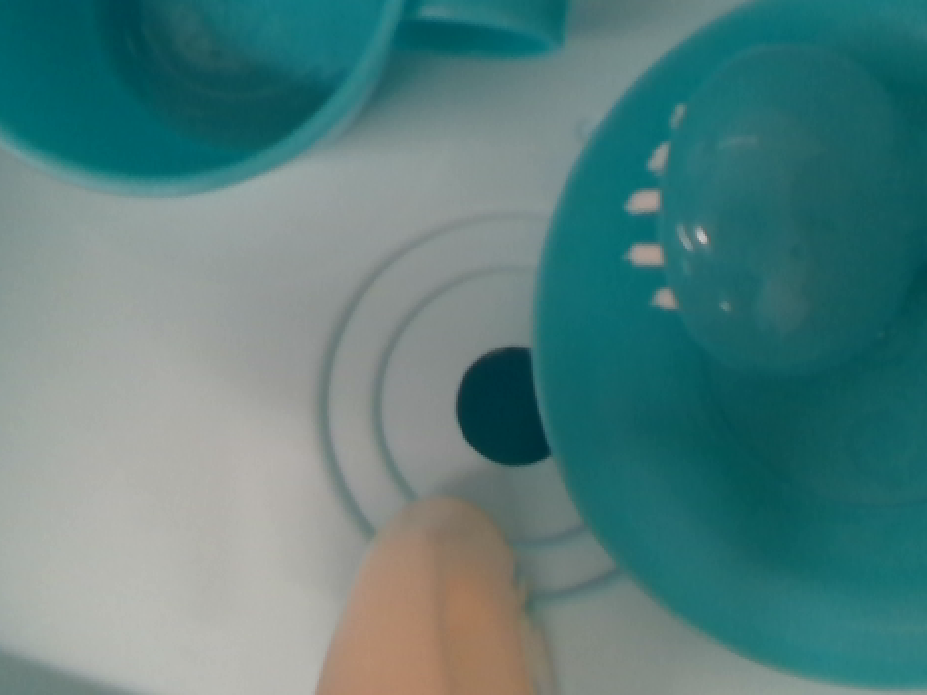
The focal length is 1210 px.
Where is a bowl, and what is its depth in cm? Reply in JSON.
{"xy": [834, 501], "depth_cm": 17.2}
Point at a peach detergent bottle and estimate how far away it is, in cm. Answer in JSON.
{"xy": [432, 660], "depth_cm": 13.1}
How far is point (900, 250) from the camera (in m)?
0.150
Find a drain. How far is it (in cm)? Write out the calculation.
Pixel: (504, 406)
Opposite edges: (486, 355), (509, 466)
Apparent span = sqrt((509 - 486)^2 + (466 - 355)^2) = 113 px
Real span: about 1.7 cm
Distance = focal length * real span / apparent span = 1210 * 1.7 / 113 = 18.2 cm
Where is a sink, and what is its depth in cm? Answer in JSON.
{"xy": [82, 501], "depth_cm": 18.4}
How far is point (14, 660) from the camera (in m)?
0.186
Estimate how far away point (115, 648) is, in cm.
18.5
